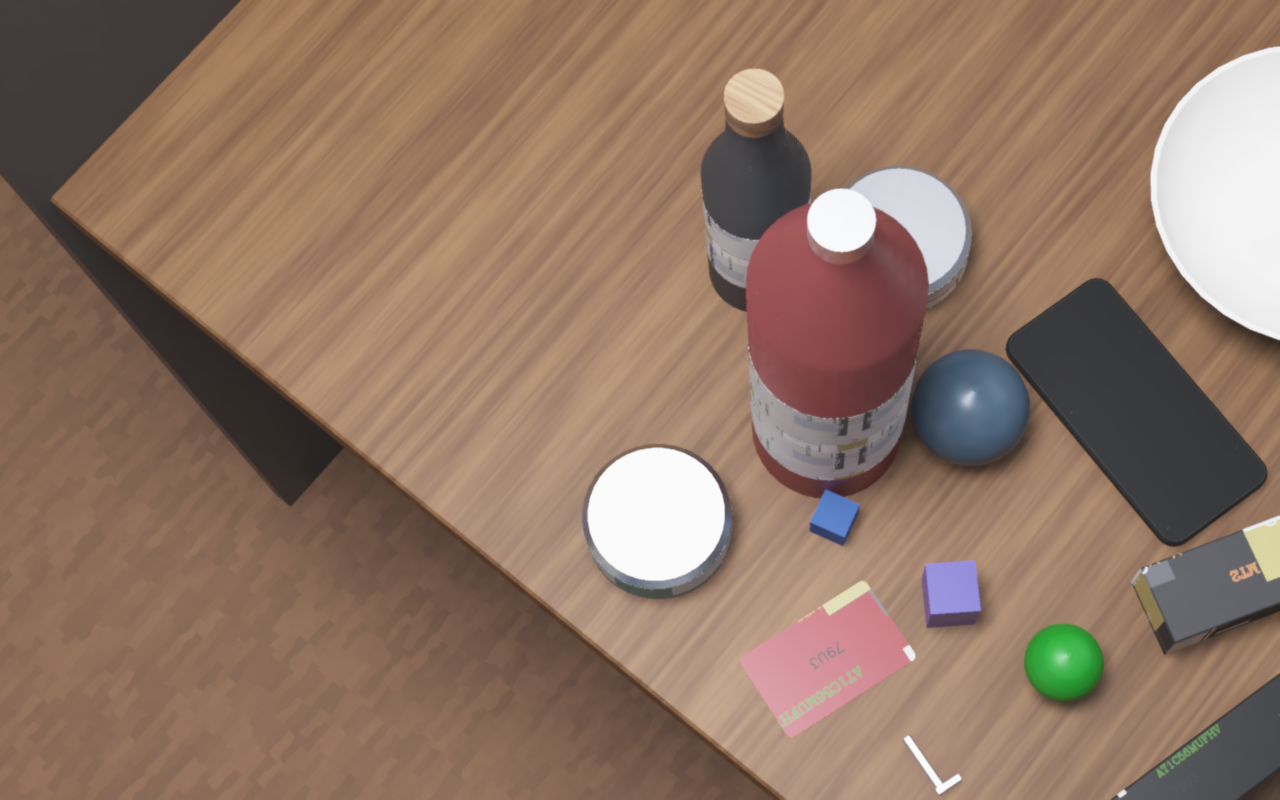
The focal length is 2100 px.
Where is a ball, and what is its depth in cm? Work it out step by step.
Position in the image: (970, 407)
Endpoints: (944, 355), (996, 459)
Apparent span = √((996 − 944)² + (459 − 355)²) = 116 px
Actual span ≈ 6.5 cm
Depth = focal length × actual span / apparent span = 2100 × 6.5 / 116 = 117.7 cm
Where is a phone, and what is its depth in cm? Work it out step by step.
Position in the image: (1136, 412)
Endpoints: (1050, 307), (1222, 514)
Apparent span = √((1222 − 1050)² + (514 − 307)²) = 269 px
Actual span ≈ 15.5 cm
Depth = focal length × actual span / apparent span = 2100 × 15.5 / 269 = 121.0 cm
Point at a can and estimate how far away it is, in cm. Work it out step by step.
Position in the image: (657, 521)
Endpoints: (657, 444), (657, 598)
Apparent span = 598 − 444 = 154 px
Actual span ≈ 8.8 cm
Depth = focal length × actual span / apparent span = 2100 × 8.8 / 154 = 120.0 cm
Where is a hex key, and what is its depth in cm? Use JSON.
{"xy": [929, 770], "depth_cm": 116.1}
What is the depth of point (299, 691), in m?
1.93
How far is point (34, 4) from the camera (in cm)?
117.1
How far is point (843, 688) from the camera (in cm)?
118.2
